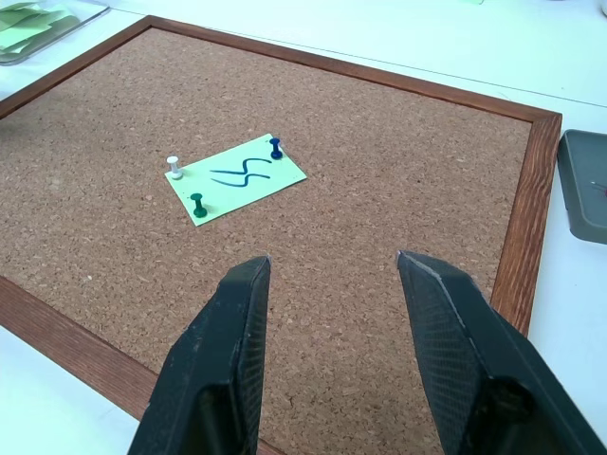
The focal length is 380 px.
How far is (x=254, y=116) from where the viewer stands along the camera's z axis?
0.28 m

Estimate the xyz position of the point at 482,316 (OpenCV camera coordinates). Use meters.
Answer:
(0.033, 0.016, 0.067)

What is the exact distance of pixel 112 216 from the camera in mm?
218

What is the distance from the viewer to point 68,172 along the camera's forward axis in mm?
243

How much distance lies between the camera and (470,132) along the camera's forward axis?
0.852 feet

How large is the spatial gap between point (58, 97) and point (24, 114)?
2.9cm

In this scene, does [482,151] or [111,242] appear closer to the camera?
[111,242]

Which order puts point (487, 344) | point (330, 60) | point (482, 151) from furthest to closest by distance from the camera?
1. point (330, 60)
2. point (482, 151)
3. point (487, 344)

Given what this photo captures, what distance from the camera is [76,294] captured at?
18.7 centimetres

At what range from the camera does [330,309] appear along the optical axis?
0.18 meters

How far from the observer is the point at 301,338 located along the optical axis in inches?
6.76

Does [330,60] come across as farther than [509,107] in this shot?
Yes

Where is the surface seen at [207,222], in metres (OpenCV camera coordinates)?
(-0.053, -0.004, 0.215)

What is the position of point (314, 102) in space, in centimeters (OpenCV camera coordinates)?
(1.2, -9.6, 28.4)

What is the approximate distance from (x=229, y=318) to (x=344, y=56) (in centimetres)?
34.4

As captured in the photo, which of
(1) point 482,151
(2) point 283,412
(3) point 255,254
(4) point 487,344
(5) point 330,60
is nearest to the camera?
(4) point 487,344

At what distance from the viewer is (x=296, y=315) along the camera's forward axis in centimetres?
17.9

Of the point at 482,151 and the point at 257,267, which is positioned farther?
the point at 482,151

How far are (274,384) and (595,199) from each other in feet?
0.73

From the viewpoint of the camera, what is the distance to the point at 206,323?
0.225ft

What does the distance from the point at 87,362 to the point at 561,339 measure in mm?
218

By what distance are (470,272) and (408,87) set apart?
166mm

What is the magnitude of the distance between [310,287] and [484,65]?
0.946ft
